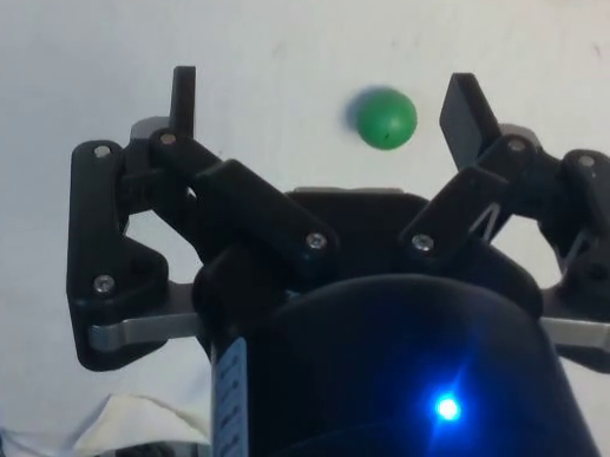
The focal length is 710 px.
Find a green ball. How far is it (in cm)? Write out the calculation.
Pixel: (386, 121)
Endpoints: (387, 87), (387, 149)
Apparent size = 149 − 87 = 62 px
Physical size ≈ 4.4 cm
Depth = focal length × physical size / apparent size = 710 × 4.4 / 62 = 50.4 cm
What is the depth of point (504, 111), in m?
0.549
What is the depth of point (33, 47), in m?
0.504
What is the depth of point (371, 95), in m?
0.534
